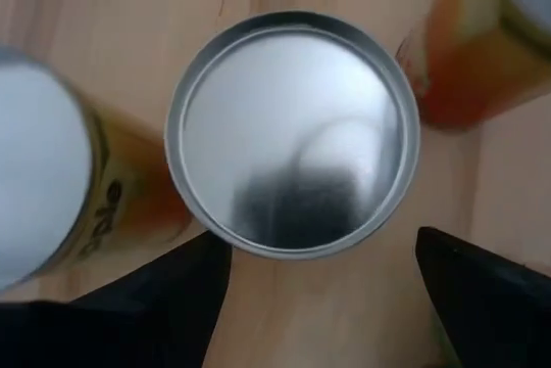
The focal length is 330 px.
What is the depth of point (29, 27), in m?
0.188
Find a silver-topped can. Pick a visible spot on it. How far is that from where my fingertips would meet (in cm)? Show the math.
Where the fingertips would meet: pixel (332, 245), depth: about 11.0 cm
Silver-topped can: pixel (293, 132), depth: about 9.2 cm
Forward = object depth - fingertip depth = 9.2 - 11.0 = -1.8 cm
Right of the fingertips: about -1.2 cm
Down from the fingertips: about -3.4 cm
Straight-line distance = sqrt(forward^2 + right^2 + down^2) = sqrt((-1.8)^2 + (-1.2)^2 + (-3.4)^2) = 4.0 cm
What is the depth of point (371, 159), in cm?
9.1
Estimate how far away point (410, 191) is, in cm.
18.5
